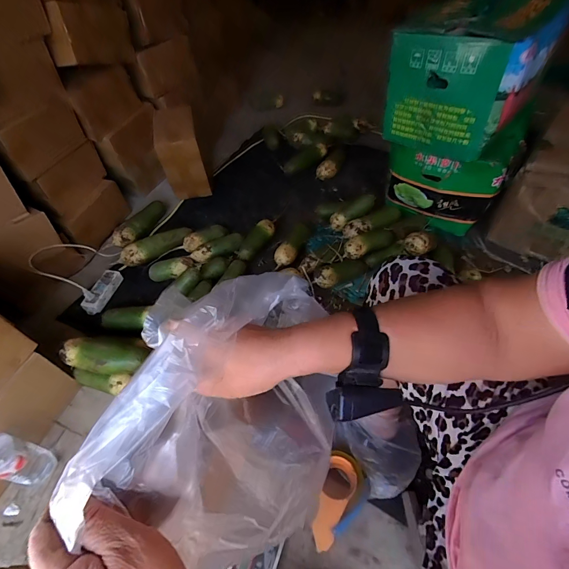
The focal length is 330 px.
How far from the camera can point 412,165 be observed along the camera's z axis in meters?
0.945

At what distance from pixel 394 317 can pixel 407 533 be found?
551 mm

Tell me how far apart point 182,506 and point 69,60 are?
1.091 meters

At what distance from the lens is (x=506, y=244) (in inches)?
39.26

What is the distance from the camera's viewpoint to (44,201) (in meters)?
0.945

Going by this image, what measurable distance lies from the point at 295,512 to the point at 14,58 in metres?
1.092

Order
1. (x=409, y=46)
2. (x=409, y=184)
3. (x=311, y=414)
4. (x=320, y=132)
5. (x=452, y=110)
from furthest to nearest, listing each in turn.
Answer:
1. (x=320, y=132)
2. (x=409, y=184)
3. (x=452, y=110)
4. (x=409, y=46)
5. (x=311, y=414)

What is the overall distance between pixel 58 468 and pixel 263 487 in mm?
668

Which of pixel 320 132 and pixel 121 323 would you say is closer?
pixel 121 323

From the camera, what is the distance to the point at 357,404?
0.316 metres

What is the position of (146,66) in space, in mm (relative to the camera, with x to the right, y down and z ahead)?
(-441, -698, 1030)

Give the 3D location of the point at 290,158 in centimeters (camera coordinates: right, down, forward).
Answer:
(2.2, -47.8, 124.0)

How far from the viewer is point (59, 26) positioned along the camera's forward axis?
2.663ft

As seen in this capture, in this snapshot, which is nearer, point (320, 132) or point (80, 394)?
point (80, 394)

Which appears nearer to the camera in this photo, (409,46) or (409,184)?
(409,46)

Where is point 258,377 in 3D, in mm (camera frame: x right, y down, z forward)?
(-25, 87, 314)

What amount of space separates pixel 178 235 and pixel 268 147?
19.95 inches

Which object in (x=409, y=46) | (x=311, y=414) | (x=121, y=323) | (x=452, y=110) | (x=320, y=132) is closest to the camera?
(x=311, y=414)

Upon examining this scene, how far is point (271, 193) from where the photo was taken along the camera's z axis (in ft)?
4.099

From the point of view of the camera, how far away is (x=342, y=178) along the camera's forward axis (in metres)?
1.192

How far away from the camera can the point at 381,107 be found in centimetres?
123.5

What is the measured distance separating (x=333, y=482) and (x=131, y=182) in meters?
1.169

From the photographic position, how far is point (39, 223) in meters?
0.890
